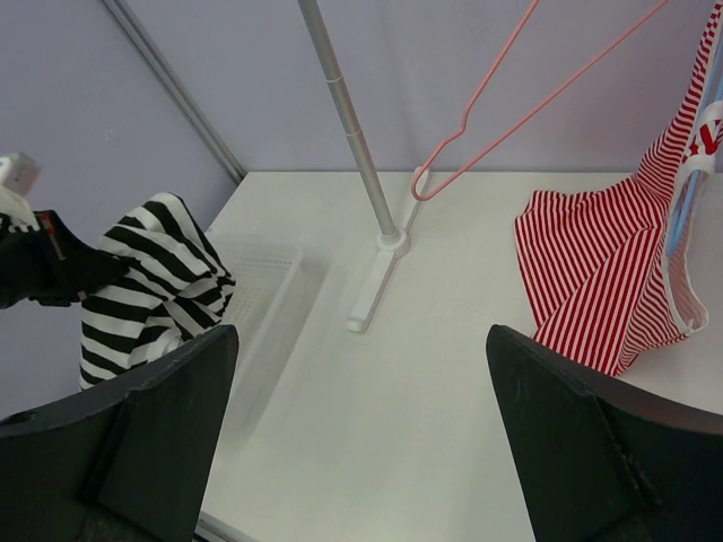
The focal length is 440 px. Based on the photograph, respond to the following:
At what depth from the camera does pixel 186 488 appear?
0.11m

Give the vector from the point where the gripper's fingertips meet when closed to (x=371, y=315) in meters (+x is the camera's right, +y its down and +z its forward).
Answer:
(0.010, 0.045, 0.568)

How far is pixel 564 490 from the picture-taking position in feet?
0.31

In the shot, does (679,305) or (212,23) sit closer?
(679,305)

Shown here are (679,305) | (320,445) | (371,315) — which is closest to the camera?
(679,305)

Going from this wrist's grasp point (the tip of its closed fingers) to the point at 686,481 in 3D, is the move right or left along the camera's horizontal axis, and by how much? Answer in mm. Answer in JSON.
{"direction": "right", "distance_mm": 44}

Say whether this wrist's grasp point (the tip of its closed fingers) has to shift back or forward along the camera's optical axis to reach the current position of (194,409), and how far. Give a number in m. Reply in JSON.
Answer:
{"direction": "back", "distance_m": 0.036}

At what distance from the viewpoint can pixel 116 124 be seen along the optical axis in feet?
2.86

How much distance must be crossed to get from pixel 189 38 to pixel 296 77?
0.23 meters

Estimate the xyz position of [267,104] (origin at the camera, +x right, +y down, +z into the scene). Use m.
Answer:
(-0.205, -0.355, 0.911)

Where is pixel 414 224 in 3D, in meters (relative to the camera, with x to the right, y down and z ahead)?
(0.089, -0.096, 0.821)

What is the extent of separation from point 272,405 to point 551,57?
2.168 feet

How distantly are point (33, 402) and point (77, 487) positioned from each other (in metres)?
0.95

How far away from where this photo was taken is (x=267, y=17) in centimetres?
74.0

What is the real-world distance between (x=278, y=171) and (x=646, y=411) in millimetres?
1081

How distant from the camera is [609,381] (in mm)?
95

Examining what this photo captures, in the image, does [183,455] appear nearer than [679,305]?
Yes

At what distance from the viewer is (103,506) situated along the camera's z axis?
74mm

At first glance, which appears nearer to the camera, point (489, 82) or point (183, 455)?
point (183, 455)

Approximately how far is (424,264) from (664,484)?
69.7 centimetres

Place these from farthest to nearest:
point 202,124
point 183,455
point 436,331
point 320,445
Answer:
1. point 202,124
2. point 436,331
3. point 320,445
4. point 183,455

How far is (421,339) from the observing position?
670 millimetres

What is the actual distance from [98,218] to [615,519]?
0.99 metres

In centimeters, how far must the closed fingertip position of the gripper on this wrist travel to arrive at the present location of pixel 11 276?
41.9

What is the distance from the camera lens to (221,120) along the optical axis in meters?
1.01

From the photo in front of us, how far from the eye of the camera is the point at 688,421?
69 millimetres

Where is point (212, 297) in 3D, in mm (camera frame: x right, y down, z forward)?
(-209, 30, 602)
